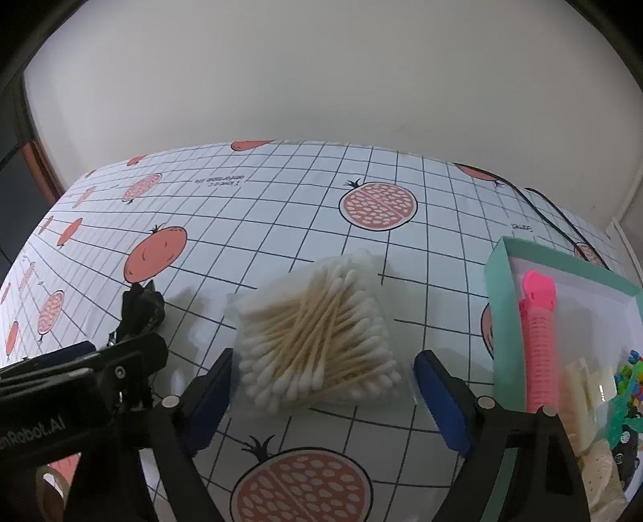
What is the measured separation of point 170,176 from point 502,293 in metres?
0.373

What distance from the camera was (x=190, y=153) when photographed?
0.295 metres

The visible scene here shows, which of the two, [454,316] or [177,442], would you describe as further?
[454,316]

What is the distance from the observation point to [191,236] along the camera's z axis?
0.602 feet

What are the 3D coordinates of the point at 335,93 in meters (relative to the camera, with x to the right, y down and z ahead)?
(0.013, -0.270, 0.273)

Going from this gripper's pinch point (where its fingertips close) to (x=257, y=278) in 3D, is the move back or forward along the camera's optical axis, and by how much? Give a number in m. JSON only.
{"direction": "forward", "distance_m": 0.026}

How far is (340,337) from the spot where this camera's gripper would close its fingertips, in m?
0.027

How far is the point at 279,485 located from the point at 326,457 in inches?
1.09

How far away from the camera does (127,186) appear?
269 millimetres

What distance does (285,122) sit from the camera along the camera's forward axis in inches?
12.91

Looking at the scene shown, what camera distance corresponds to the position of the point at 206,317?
14.0 cm

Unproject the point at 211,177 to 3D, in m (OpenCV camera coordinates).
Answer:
(-0.130, -0.121, 0.241)

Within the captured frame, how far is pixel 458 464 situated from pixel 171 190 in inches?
13.86

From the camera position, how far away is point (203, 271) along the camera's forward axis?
0.530 ft

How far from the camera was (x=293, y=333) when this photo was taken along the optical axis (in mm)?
107

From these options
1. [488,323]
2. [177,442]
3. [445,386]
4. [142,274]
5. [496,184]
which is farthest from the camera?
[496,184]

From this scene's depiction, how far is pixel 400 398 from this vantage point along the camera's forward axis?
0.358ft

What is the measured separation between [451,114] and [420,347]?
1.038 ft

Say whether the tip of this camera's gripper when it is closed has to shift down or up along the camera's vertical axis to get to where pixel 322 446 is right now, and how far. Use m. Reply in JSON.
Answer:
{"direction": "down", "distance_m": 0.040}

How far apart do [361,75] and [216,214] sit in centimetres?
26.5

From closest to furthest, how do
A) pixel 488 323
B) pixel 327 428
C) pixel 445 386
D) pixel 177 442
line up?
pixel 177 442, pixel 445 386, pixel 327 428, pixel 488 323

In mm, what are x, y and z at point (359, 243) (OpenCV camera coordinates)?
(23, -28, 169)

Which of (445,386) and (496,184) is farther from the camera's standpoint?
(496,184)

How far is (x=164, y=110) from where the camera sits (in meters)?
0.322

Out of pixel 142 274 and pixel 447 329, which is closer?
pixel 447 329

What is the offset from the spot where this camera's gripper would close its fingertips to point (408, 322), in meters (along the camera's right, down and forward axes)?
(0.045, -0.015, 0.004)

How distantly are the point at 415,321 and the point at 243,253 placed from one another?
0.401ft
